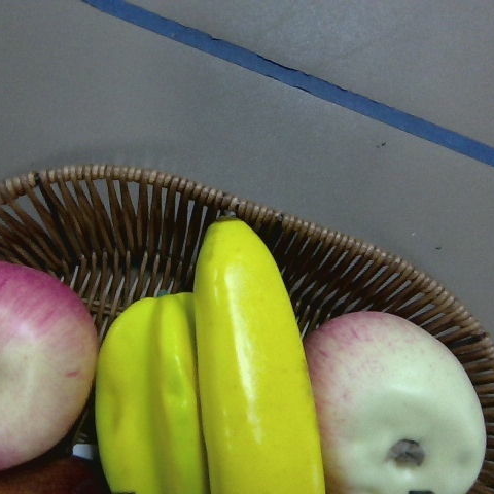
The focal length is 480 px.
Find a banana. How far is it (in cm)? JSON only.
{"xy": [259, 422], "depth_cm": 14.2}
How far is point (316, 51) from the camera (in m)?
0.260
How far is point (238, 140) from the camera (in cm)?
25.5
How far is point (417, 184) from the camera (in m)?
0.259
